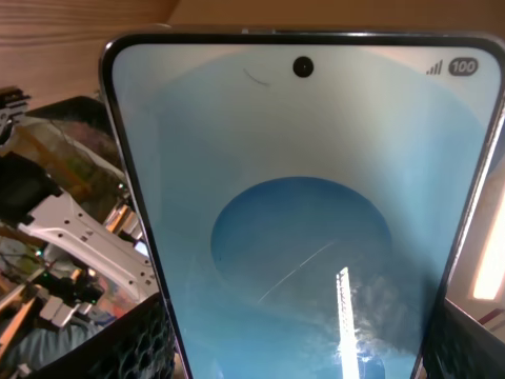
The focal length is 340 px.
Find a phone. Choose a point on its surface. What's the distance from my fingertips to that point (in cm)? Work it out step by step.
Where the fingertips would meet: at (297, 311), depth: about 9.5 cm
Phone: at (305, 138), depth: about 6.4 cm
Ahead = object depth - fingertip depth = 6.4 - 9.5 = -3.1 cm
Right of the fingertips: about 0.2 cm
Down from the fingertips: about -4.3 cm
Straight-line distance = sqrt(ahead^2 + right^2 + down^2) = sqrt((-3.1)^2 + 0.2^2 + (-4.3)^2) = 5.3 cm
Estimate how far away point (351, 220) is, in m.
0.073
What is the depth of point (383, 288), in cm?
8.2
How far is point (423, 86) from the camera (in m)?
0.059
